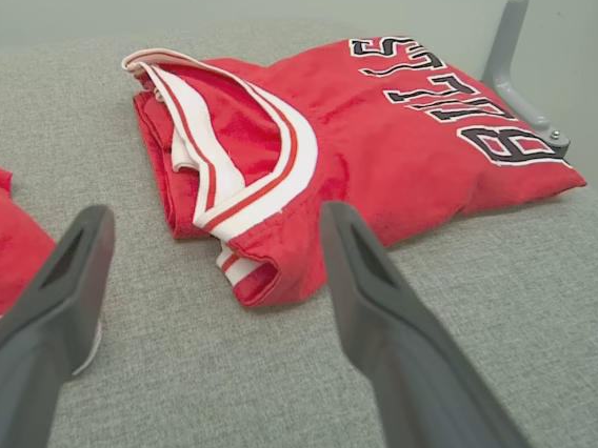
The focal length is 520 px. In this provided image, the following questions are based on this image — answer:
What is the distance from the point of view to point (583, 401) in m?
0.216

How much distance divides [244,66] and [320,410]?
216 mm

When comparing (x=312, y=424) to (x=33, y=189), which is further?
(x=33, y=189)

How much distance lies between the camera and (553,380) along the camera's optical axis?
219 millimetres

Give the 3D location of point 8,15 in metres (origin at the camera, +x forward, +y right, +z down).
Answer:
(0.613, -0.385, -0.280)

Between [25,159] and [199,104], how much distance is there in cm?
10.0

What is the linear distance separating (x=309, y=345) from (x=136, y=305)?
70 mm

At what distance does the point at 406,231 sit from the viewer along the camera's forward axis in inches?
9.55

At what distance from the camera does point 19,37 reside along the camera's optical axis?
63.7 centimetres

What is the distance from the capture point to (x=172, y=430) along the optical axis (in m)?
0.177

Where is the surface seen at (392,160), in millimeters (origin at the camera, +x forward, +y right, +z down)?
(253, 42, -30)

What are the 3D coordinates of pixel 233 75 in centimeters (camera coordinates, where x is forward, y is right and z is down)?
(29.2, -3.8, -8.6)

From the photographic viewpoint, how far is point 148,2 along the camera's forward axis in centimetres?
68.1

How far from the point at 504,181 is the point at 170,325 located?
17.7 cm

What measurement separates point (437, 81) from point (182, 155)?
0.175 m

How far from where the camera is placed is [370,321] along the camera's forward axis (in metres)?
0.085

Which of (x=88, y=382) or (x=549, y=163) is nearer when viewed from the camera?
(x=88, y=382)

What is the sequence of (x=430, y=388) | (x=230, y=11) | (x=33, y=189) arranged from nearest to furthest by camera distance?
(x=430, y=388)
(x=33, y=189)
(x=230, y=11)

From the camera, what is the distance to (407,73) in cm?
33.6

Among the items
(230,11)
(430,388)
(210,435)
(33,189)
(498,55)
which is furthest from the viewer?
(498,55)

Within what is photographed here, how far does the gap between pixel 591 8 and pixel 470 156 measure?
2339 millimetres

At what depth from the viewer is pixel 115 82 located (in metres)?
0.334
